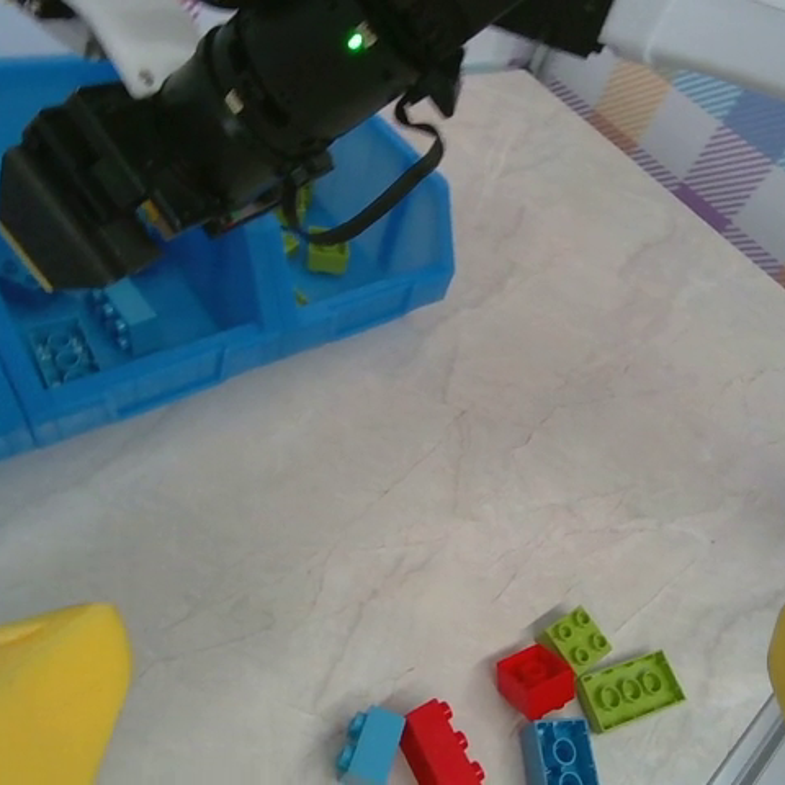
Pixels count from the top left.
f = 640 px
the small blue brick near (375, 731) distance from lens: 12 inches
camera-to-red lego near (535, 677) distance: 14 inches
